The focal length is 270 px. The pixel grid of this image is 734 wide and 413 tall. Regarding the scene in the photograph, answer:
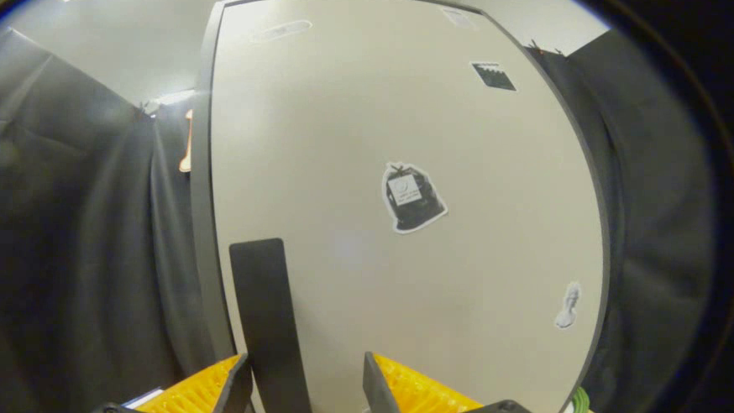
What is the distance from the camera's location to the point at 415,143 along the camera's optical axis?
21.3 cm

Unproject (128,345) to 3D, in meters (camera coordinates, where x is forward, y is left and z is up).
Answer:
(0.383, 0.555, -0.361)

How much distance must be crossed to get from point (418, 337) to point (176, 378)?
0.684 metres

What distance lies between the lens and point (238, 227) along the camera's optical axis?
167mm

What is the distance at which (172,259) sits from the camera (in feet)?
1.723

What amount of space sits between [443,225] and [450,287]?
5.2 centimetres

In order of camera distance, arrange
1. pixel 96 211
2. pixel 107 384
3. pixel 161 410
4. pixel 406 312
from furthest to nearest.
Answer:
pixel 96 211 → pixel 107 384 → pixel 406 312 → pixel 161 410

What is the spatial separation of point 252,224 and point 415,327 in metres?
0.140

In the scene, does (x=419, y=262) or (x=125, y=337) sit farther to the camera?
(x=125, y=337)

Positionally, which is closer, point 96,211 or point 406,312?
point 406,312

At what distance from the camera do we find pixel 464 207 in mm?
207

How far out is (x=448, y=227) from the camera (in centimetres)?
19.9

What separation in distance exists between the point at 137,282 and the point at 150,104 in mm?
791

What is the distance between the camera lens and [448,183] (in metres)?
0.210

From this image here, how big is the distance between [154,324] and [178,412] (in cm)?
63.1

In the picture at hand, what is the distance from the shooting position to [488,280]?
0.197 meters

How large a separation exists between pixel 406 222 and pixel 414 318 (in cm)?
7.8

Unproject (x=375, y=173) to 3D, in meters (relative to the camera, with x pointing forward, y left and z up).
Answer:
(0.198, -0.007, 0.028)

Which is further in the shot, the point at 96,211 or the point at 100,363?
the point at 96,211

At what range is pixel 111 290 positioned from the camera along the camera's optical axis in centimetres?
41.7

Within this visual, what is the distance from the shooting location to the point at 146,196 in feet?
1.867

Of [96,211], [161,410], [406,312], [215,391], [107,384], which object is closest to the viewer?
[161,410]

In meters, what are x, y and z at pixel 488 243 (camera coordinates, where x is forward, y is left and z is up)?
(0.205, -0.098, -0.029)
